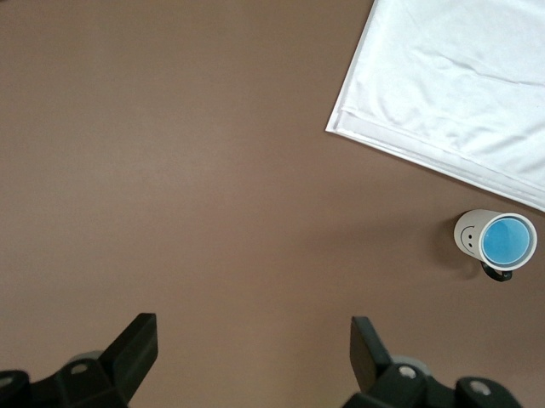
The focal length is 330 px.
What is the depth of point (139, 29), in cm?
56.8
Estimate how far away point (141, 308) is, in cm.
62.4
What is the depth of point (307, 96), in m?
0.582
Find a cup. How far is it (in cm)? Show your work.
Location: (498, 238)
Opposite edges: (477, 258), (516, 214)
Apparent size = sqrt((516 - 477)^2 + (258 - 214)^2) = 59 px
Actual size: about 9.3 cm
Distance from the camera = focal length * actual size / apparent size = 330 * 9.3 / 59 = 52.0 cm
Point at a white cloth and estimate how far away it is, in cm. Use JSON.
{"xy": [444, 89], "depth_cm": 58.0}
